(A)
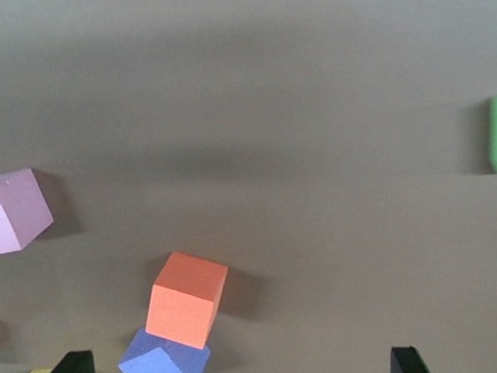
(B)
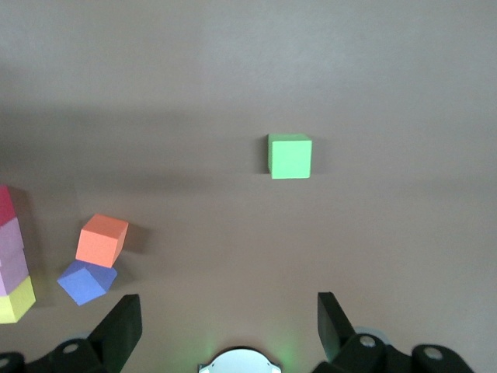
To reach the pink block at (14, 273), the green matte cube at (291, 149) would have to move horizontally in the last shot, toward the left.
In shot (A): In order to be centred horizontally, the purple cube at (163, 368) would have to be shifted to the right.
